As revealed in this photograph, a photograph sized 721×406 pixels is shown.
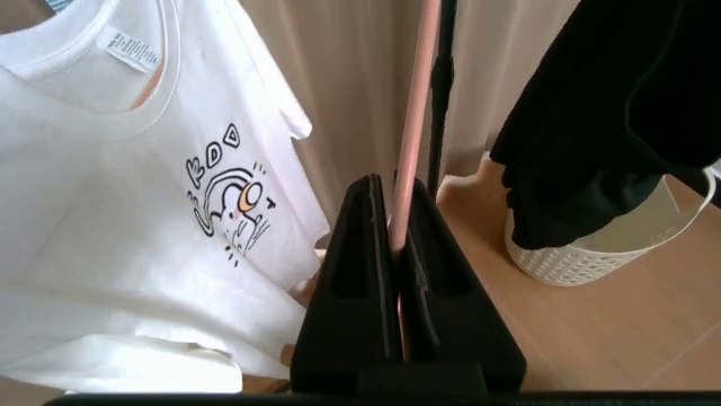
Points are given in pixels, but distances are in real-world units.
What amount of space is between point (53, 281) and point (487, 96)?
1039mm

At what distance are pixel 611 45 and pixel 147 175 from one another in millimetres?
464

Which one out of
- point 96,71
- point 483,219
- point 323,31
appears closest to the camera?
point 96,71

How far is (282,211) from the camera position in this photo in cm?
66.7

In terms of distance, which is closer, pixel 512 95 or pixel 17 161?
pixel 17 161

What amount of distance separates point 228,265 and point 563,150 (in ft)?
1.375

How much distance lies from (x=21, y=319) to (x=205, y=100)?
0.922 feet

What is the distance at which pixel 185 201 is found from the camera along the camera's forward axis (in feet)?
1.314

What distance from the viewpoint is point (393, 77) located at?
0.880 meters

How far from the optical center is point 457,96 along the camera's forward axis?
986mm

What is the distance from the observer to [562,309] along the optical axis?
107.9 cm

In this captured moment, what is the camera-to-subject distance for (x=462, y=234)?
1.287 meters

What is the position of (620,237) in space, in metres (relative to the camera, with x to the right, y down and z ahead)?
(0.731, 0.107, 1.035)

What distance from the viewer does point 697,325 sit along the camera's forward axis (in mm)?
1006

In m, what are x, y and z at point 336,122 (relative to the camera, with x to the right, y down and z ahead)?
(-0.059, -0.182, 0.863)

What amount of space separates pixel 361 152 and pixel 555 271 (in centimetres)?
63.2

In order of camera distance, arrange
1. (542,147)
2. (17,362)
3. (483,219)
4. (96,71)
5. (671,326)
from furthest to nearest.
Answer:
(483,219), (671,326), (542,147), (96,71), (17,362)

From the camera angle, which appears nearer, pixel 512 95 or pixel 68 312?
pixel 68 312

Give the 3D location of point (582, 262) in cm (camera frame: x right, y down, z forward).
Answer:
(56.9, 16.1, 94.1)

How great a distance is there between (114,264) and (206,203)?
0.555 ft

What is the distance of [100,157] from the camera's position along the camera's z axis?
290mm

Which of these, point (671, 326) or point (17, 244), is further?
point (671, 326)

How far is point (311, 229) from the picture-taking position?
2.899 ft
